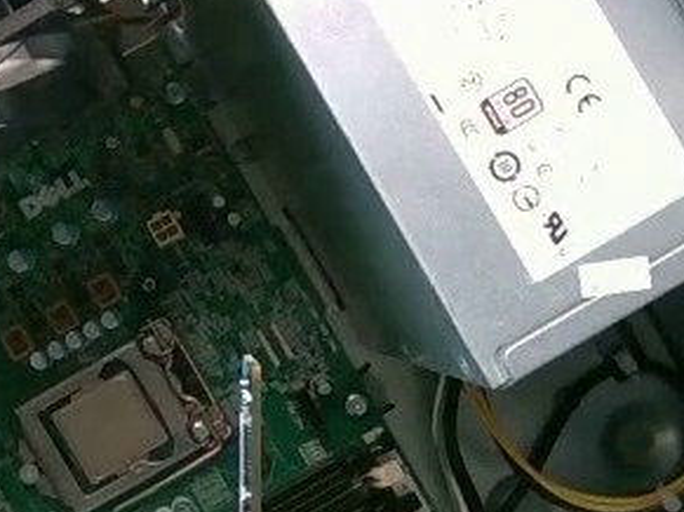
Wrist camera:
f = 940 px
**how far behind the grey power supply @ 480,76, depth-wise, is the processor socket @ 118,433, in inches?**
4.6

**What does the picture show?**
It shows the inside of a desktop computer, with a green Dell motherboard, a processor in its socket and a grey metal power supply.

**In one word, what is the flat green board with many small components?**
Motherboard

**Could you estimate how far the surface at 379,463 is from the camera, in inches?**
13.2

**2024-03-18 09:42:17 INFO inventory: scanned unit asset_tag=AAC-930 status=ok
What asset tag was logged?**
The logged asset tag is AAC-930.

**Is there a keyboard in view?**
No, there isn't.

